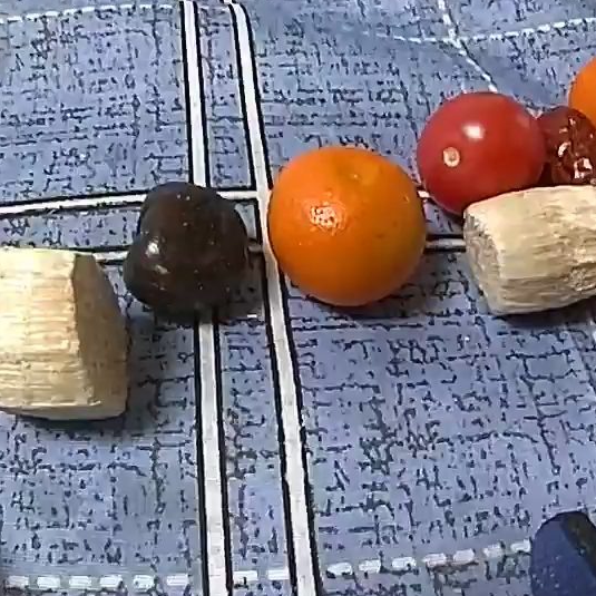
If a scanner bar swept this photo starting at its right side, which would it pass over later, the tomato near x=480, y=150 or the dark round fruit near x=185, y=251?
1) the tomato 2) the dark round fruit
Answer: 2
Reading the scene right to left like a line of text, which comes first, the tomato near x=480, y=150 or the dark round fruit near x=185, y=251?
1) the tomato 2) the dark round fruit
Answer: 1
If the robot collected items in top-down order as shown in the photo, which of the tomato near x=480, y=150 or the dark round fruit near x=185, y=251 would be collected later?
1) the tomato 2) the dark round fruit
Answer: 2
